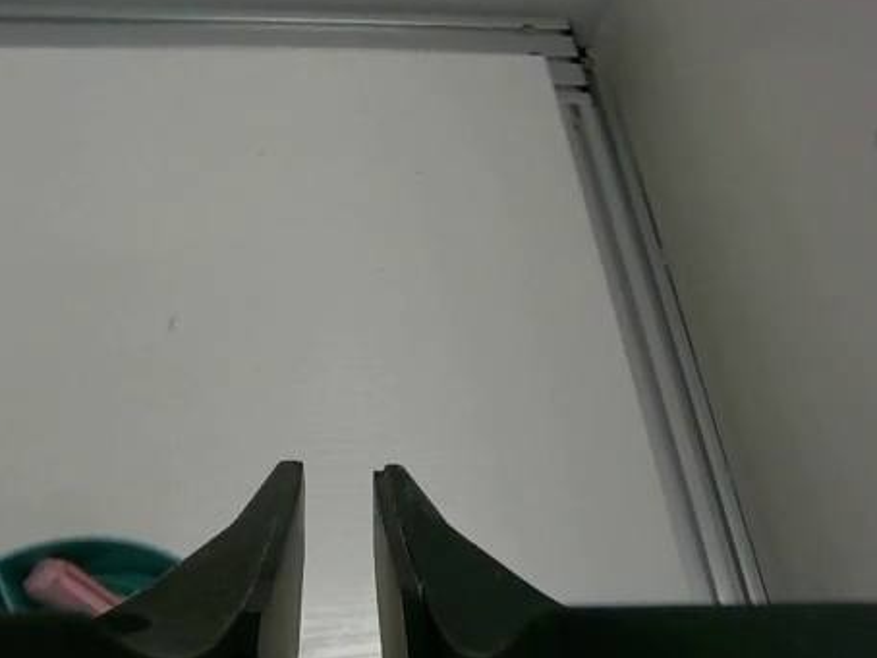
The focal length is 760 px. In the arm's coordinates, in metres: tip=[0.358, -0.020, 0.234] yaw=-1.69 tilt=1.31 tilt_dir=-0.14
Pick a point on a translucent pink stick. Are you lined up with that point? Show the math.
Translucent pink stick: at (56, 583)
Going straight down, the gripper lands at: (297, 632)
Offset right in the image ≈ -0.096 m
Offset up in the image ≈ 0.008 m
Image right, in the arm's axes = (cos(yaw), sin(yaw)) = (cos(-1.69), sin(-1.69)) = (-0.119, -0.993)
Image up, in the arm's axes = (-sin(yaw), cos(yaw)) = (0.993, -0.119)
Move = offset right × image right + offset up × image up = -0.096 × (-0.119, -0.993) + 0.008 × (0.993, -0.119) = (0.019, 0.094) m
Target = tip + move = (0.358, -0.020) + (0.019, 0.094) = (0.377, 0.074) m
Distance to move = √(0.019² + 0.094²) = 0.096 m
Lined up (within 0.02 m)? 0.096 ≥ 0.02, so no
